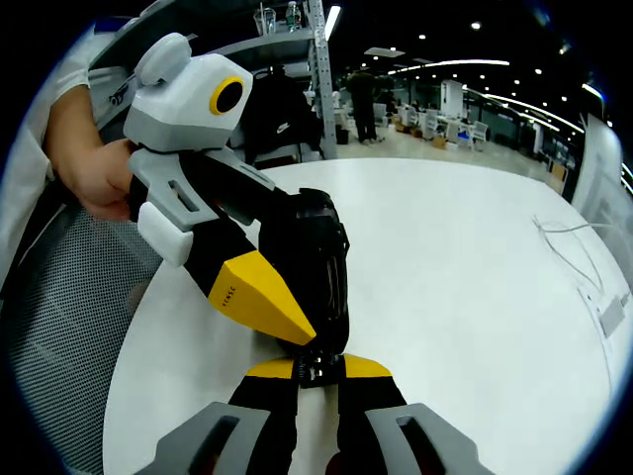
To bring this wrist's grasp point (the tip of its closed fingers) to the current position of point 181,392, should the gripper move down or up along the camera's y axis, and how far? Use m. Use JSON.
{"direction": "down", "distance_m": 0.047}

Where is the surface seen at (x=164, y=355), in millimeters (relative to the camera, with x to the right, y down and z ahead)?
(-138, 93, 131)

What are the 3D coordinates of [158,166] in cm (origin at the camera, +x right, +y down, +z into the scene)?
(-8.3, -4.4, 7.8)

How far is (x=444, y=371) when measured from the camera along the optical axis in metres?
0.108

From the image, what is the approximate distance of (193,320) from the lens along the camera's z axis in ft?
0.532

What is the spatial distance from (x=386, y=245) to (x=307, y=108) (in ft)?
3.195

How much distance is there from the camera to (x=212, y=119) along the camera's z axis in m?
0.092

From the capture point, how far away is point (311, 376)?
0.109 metres

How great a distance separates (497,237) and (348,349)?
0.779 ft

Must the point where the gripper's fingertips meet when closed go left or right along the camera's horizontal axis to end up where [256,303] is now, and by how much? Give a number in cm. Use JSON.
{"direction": "left", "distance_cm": 2.9}

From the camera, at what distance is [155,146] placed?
2.98 inches

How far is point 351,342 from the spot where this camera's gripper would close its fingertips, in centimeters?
2.3

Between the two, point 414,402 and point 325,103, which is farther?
point 325,103

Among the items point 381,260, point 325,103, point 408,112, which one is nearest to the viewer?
point 381,260

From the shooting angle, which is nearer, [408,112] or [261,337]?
[261,337]

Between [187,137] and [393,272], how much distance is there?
19.1cm

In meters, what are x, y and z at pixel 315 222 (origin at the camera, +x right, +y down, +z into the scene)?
(-0.003, -0.016, 0.116)

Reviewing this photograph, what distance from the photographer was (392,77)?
3.462 metres

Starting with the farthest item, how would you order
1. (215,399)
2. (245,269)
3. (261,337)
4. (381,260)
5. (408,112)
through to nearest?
(408,112)
(381,260)
(261,337)
(215,399)
(245,269)

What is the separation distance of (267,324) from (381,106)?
470.1cm

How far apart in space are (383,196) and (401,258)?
138 mm

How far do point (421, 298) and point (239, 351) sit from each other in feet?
0.501

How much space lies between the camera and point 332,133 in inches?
35.74

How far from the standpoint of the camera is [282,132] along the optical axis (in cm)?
89.5

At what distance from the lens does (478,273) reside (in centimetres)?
16.5

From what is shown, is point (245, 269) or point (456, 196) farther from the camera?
point (456, 196)

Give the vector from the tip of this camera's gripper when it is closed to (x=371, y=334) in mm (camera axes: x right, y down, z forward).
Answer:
(34, -1, 16)
